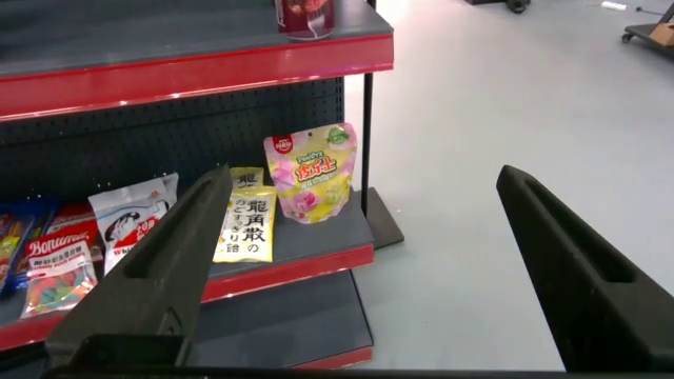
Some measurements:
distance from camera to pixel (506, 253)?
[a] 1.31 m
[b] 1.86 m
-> [a]
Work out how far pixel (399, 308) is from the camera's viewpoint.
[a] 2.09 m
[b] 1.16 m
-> [b]
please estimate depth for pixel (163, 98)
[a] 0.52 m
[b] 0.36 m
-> [b]
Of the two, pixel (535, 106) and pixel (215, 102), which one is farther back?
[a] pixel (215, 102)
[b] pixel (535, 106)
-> [b]
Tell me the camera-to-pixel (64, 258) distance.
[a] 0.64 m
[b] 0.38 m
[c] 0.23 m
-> [a]
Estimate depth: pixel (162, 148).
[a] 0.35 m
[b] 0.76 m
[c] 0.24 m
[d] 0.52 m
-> [b]
